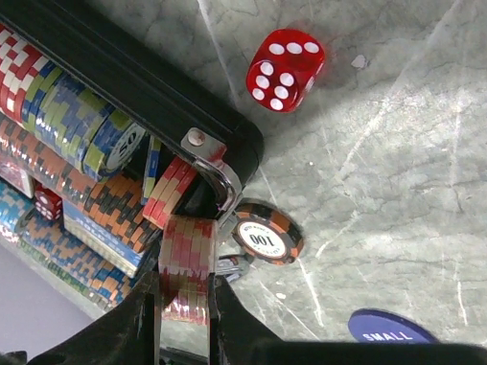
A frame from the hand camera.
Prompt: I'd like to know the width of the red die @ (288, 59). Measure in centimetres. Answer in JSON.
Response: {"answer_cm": 1.8}

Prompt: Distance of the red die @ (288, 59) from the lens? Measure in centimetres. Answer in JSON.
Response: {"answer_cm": 11.7}

